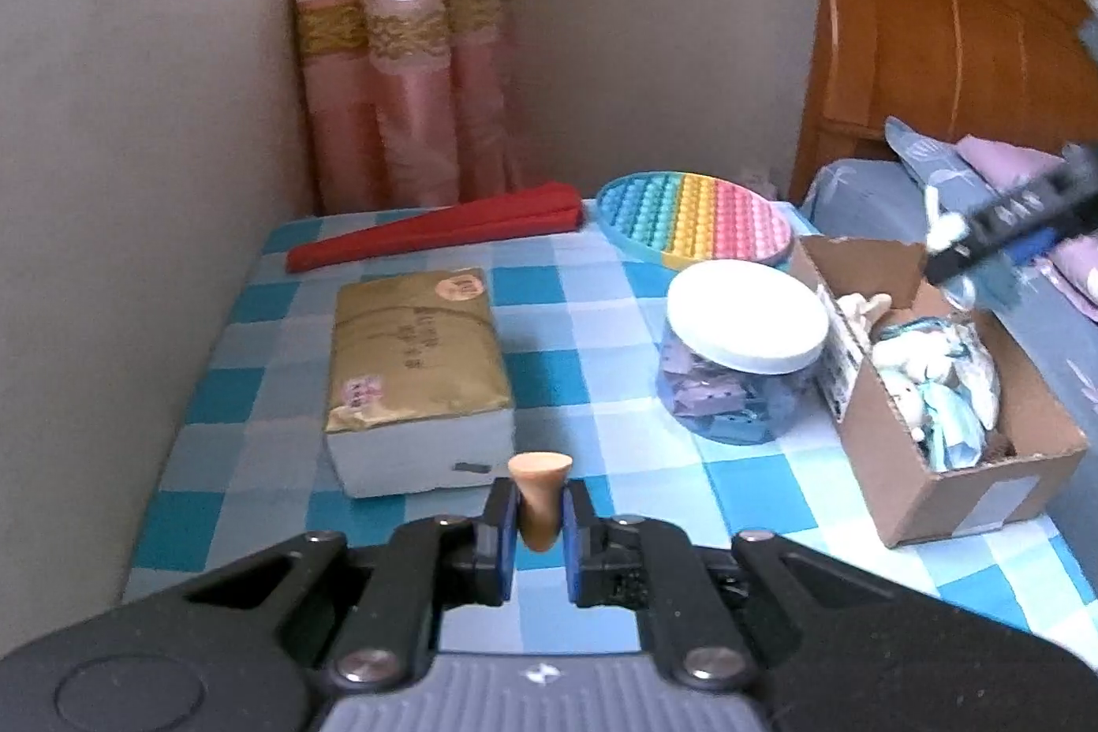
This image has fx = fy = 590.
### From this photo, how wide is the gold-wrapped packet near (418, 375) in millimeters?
Around 92 millimeters

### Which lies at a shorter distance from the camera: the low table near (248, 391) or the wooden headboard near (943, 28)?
The low table

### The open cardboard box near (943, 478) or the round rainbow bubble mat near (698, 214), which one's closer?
The open cardboard box

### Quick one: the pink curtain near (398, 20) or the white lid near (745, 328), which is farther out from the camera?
The pink curtain

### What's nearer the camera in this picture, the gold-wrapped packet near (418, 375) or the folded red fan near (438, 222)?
The gold-wrapped packet

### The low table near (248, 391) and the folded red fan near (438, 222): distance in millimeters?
Around 239 millimeters

